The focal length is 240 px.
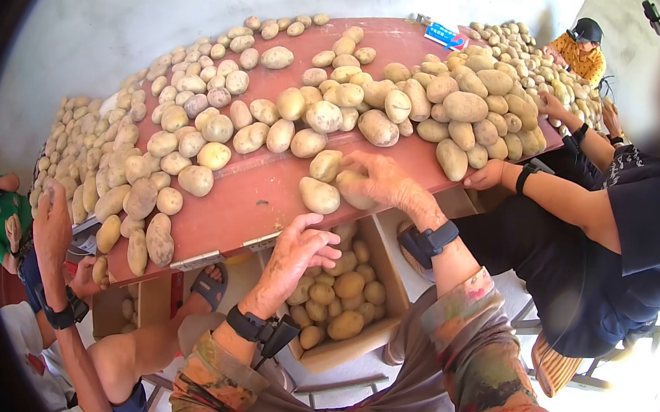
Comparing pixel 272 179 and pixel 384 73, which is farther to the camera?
pixel 384 73

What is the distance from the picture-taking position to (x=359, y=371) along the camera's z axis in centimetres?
62.1

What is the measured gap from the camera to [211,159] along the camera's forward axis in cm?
40.4

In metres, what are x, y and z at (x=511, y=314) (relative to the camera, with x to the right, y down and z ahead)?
(0.679, 0.429, 0.664)

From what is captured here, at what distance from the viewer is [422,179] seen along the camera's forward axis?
451mm

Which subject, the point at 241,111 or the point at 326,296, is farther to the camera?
the point at 326,296

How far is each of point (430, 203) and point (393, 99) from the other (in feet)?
0.716

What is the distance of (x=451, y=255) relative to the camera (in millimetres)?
271

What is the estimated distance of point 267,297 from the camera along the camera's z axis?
27.9cm

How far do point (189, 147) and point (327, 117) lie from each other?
10.44 inches

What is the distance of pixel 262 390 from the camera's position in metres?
0.268

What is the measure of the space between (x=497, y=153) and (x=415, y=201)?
311mm

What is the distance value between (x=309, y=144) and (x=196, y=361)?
0.383m

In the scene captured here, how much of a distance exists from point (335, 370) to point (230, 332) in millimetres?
494

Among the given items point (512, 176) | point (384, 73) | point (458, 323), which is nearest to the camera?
point (458, 323)

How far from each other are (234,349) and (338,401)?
1.815 feet

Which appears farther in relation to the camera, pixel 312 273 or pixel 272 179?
pixel 312 273

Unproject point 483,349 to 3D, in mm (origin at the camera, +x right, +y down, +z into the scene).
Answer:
(175, 174, 206)

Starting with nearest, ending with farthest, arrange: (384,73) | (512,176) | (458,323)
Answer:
(458,323)
(512,176)
(384,73)

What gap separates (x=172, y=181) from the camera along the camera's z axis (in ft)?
1.363

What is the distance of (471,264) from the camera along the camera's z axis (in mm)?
264

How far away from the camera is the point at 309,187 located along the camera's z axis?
37.8cm

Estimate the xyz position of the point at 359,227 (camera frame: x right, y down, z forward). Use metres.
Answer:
(0.081, 0.060, 0.670)
